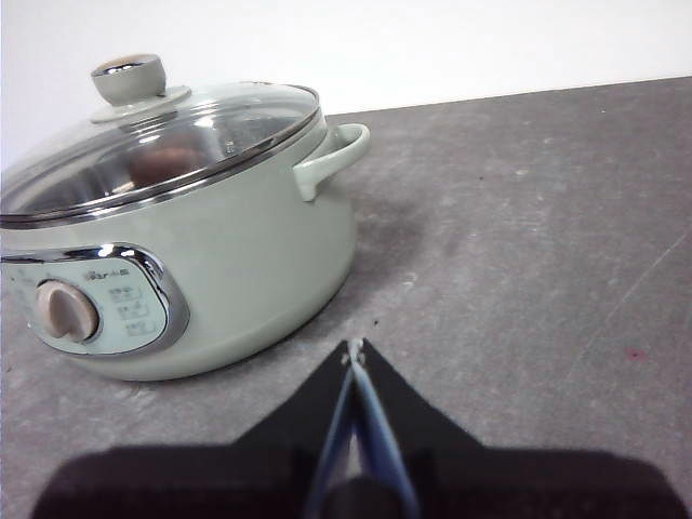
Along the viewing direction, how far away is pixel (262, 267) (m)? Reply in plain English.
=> Maybe 0.298m.
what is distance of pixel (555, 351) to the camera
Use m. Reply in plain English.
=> The camera is 0.290m from pixel (555, 351).
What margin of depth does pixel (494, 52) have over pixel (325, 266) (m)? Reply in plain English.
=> About 0.381m.
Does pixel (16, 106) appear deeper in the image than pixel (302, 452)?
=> yes
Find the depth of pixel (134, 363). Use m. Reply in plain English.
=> Somewhere near 0.299m.
